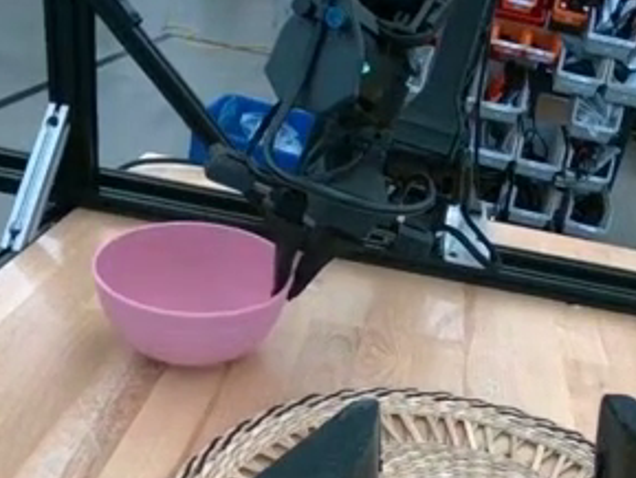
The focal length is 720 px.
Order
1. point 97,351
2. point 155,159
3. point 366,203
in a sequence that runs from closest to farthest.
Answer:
point 366,203 → point 97,351 → point 155,159

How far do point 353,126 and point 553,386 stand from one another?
0.285 meters

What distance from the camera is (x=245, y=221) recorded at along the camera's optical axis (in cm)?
77.8

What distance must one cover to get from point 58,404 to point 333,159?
258 millimetres

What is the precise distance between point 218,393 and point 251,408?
30mm

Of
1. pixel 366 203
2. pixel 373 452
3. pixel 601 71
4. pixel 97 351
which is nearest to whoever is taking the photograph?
pixel 373 452

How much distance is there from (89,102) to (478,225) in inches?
16.84

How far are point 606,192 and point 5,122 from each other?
238.7 centimetres

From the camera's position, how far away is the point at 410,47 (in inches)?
19.85

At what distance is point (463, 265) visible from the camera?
0.745 m

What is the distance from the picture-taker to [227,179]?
0.527 meters

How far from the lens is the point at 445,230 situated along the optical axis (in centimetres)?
75.5

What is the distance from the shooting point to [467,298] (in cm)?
71.5

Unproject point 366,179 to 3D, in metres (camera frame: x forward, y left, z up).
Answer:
(0.513, -0.036, 0.041)

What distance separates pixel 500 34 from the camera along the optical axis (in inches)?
86.46

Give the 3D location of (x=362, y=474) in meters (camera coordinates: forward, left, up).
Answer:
(0.082, -0.005, -0.028)

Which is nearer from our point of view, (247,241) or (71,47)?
(247,241)

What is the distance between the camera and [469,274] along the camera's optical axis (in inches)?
29.32

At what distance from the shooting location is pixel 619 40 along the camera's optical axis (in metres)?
2.058

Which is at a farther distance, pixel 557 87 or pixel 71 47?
pixel 557 87

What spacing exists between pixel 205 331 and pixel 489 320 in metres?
0.295

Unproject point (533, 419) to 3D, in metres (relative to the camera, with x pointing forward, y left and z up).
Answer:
(0.533, -0.169, -0.142)

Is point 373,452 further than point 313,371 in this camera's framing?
No
